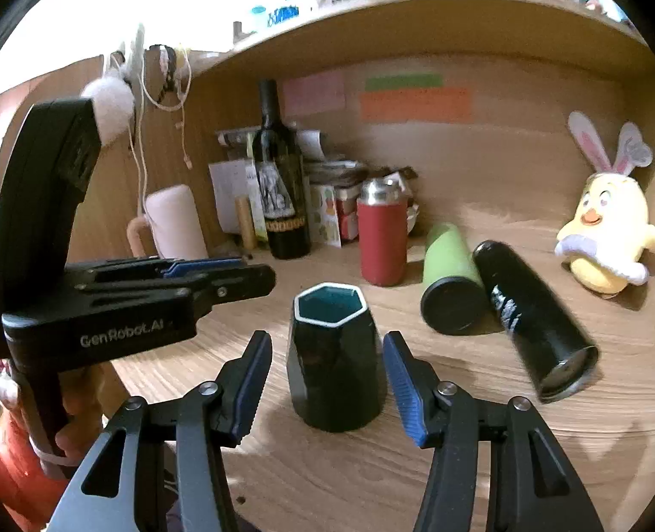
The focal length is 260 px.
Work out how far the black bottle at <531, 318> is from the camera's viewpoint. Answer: 165 mm
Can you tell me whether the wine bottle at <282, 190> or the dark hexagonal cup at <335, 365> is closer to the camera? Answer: The dark hexagonal cup
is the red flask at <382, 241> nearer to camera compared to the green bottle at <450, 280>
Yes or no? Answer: No
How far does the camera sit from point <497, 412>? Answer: 63 mm
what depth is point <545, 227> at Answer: 351 mm
